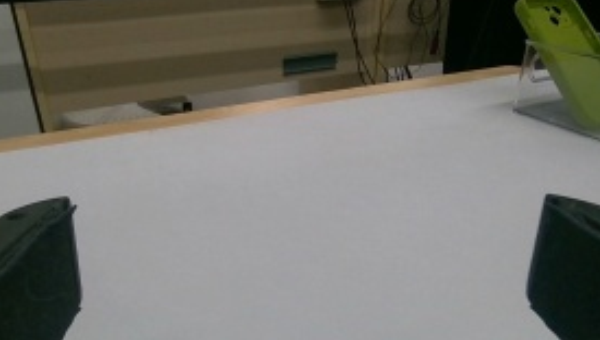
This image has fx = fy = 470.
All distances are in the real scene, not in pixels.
Operator: distance from the spot at (465,317) to the spot at (112,29)?
Robot: Approximately 5 feet.
Operator: distance from the spot at (27,134) to the spot at (173,269)?
Robot: Approximately 4 feet.
Operator: distance from the spot at (175,94) to the spot at (112,199)?
Robot: Approximately 4 feet.
Operator: Quick one: the spot at (175,94) nearer the lens than the spot at (173,269)? Reply YES or NO.
Robot: NO.
Operator: Distance of the spot at (112,29) from the lens?
Robot: Approximately 4 feet.
Operator: Is the spot at (99,3) more than 3.4 feet from where the picture was taken? Reply YES or NO.
Robot: YES.
Operator: What distance is the spot at (112,199) from the camera at?
Robot: Approximately 1 foot.
Operator: Need to know the nearer one: the spot at (27,134) or the spot at (465,317).
Robot: The spot at (465,317).
